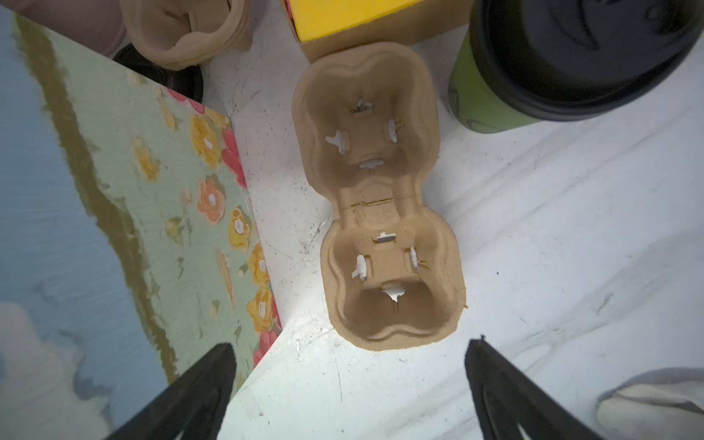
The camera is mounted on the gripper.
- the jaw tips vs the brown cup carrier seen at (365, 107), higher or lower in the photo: Lower.
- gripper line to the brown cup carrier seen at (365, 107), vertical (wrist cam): Up: 2.6 in.
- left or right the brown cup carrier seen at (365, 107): Right.
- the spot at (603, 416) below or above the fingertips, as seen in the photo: Below.
